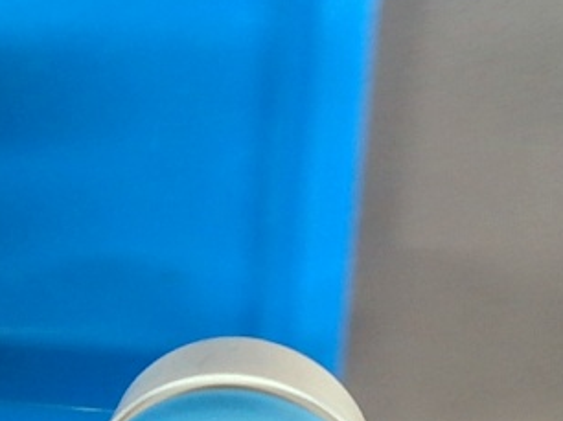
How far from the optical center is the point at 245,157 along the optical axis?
0.728ft

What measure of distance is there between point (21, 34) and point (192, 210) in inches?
2.92

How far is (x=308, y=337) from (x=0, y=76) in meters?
0.122

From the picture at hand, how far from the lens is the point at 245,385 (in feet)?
0.445

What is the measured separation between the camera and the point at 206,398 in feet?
0.428

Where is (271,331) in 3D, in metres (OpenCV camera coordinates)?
(-0.003, 0.039, 0.229)

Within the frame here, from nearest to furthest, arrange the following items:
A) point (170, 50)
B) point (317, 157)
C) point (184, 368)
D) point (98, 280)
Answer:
1. point (184, 368)
2. point (317, 157)
3. point (170, 50)
4. point (98, 280)

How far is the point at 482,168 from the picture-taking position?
225 millimetres

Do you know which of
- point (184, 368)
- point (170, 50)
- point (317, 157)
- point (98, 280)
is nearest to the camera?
point (184, 368)

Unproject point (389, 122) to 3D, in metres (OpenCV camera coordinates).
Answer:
(0.033, -0.027, 0.221)

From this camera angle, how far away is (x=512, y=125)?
0.221m

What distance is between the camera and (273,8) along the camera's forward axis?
0.683 ft

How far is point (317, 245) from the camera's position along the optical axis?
0.200 metres

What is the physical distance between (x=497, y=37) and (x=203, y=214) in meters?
0.105

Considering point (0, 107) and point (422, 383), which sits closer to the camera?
point (0, 107)

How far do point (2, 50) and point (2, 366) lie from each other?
0.109 meters

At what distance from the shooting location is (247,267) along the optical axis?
233 mm

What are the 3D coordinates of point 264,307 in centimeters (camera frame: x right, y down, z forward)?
(-0.6, 3.2, 23.4)

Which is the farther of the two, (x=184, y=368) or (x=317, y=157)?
(x=317, y=157)

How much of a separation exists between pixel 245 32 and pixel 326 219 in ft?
0.201

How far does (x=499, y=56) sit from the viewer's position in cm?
21.4

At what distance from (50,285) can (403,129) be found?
0.416 ft
